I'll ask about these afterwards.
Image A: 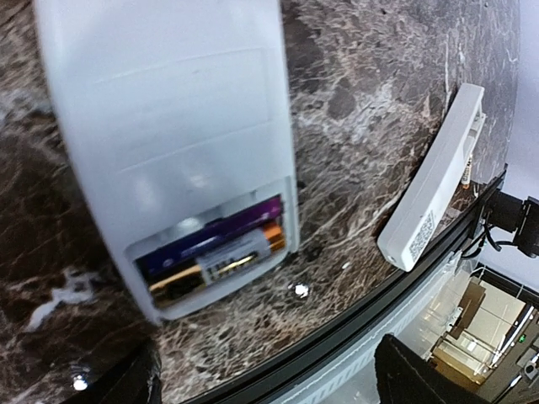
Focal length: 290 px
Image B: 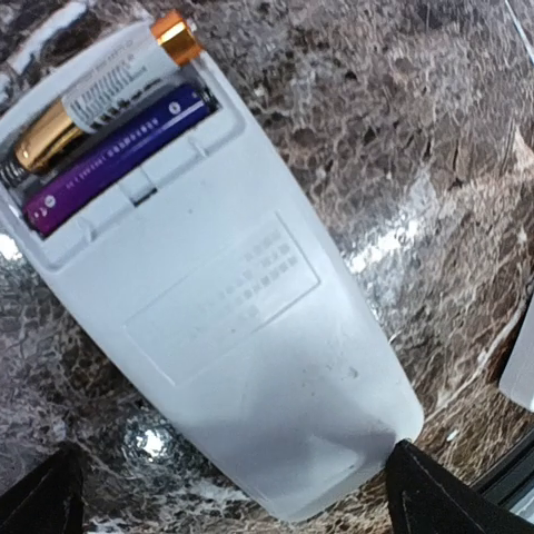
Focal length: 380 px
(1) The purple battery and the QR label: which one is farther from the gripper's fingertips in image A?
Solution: the QR label
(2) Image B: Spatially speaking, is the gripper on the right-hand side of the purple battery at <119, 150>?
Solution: yes
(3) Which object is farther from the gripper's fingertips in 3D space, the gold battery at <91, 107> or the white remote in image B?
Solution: the gold battery
